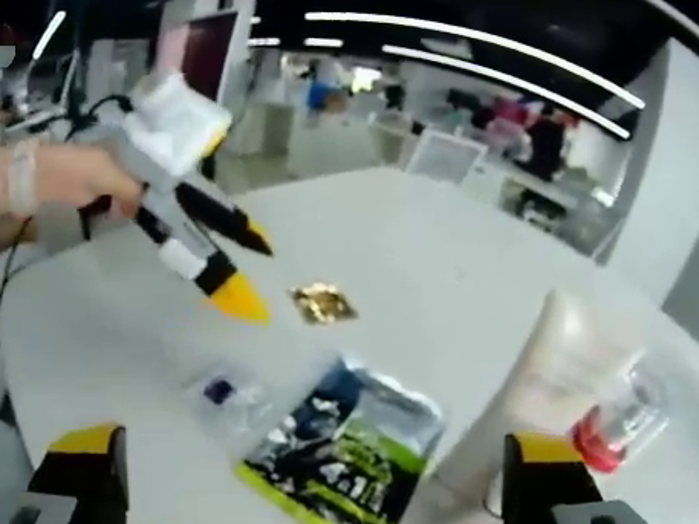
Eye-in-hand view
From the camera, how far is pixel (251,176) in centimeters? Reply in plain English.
Along the camera's viewing axis, pixel (251,176) is 295.4 cm out.

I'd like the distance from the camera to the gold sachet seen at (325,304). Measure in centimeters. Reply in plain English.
The camera is separated from the gold sachet seen at (325,304) by 37.6 cm.

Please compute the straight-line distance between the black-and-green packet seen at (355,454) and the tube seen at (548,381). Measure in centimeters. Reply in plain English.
The actual distance between the black-and-green packet seen at (355,454) and the tube seen at (548,381) is close to 15.7 cm.

